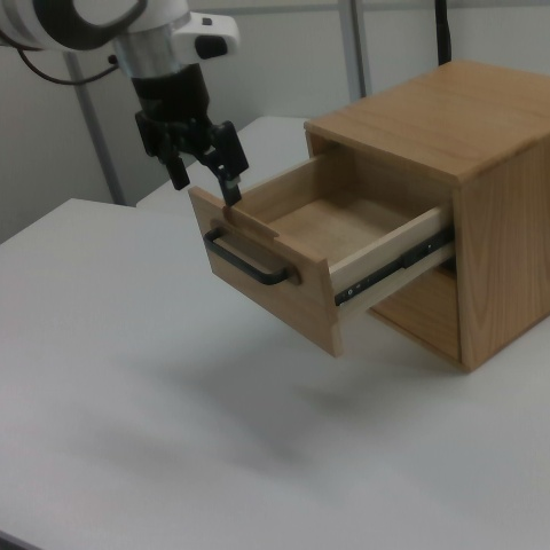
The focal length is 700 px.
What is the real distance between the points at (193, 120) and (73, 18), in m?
0.184
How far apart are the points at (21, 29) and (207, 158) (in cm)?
23.1
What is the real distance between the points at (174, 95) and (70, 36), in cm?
14.2
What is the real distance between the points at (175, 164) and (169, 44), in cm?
18.7
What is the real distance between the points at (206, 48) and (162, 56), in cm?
4.6
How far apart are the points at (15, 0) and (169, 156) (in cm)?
26.7
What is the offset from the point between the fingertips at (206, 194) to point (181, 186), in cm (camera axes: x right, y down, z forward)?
-3.6, -1.2, 2.1
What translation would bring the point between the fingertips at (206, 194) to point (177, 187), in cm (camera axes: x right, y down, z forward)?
-4.0, -1.0, 1.5
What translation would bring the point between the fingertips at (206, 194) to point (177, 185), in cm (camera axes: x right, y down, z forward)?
-4.0, -1.3, 1.4
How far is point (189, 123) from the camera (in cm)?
76.9
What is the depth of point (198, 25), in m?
0.714
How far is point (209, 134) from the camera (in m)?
0.771
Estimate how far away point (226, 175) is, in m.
0.795
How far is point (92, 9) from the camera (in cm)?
60.8
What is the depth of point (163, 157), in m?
0.843
